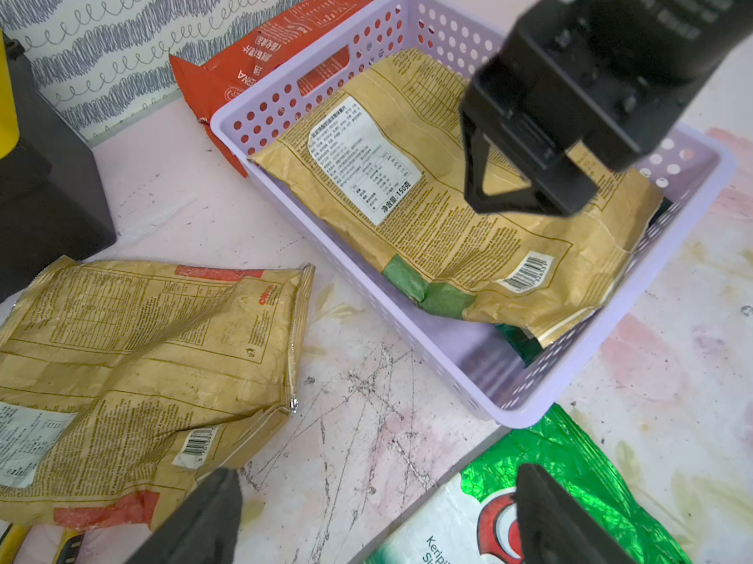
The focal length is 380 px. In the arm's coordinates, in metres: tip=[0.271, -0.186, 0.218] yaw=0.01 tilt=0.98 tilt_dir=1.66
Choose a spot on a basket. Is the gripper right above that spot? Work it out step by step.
Basket: at (426, 25)
Where the gripper would land: (413, 492)
Offset right in the image: about 0.037 m
Offset up in the image: about 0.409 m
Image right, in the arm's axes = (cos(yaw), sin(yaw)) = (cos(0.01), sin(0.01)) = (1.000, 0.010)
Image up, in the arm's axes = (-sin(yaw), cos(yaw)) = (-0.010, 1.000)
Move = offset right * image right + offset up * image up = 0.037 * (1.000, 0.010) + 0.409 * (-0.010, 1.000) = (0.033, 0.409) m
Goal = tip + move = (0.271, -0.186) + (0.033, 0.409) = (0.304, 0.223) m
Distance to move = sqrt(0.033^2 + 0.409^2) = 0.410 m
Lined up (within 0.02 m)? 0.410 >= 0.02, so no
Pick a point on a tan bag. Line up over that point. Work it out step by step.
Tan bag: at (134, 384)
Where the gripper would land: (413, 492)
Offset right in the image: about -0.203 m
Offset up in the image: about 0.066 m
Image right, in the arm's axes = (cos(yaw), sin(yaw)) = (cos(0.01), sin(0.01)) = (1.000, 0.010)
Image up, in the arm's axes = (-sin(yaw), cos(yaw)) = (-0.010, 1.000)
Move = offset right * image right + offset up * image up = -0.203 * (1.000, 0.010) + 0.066 * (-0.010, 1.000) = (-0.204, 0.064) m
Goal = tip + move = (0.271, -0.186) + (-0.204, 0.064) = (0.067, -0.122) m
Distance to move = sqrt((-0.204)^2 + 0.064^2) = 0.214 m
Lined up before the move (within 0.02 m)? 0.214 >= 0.02, so no
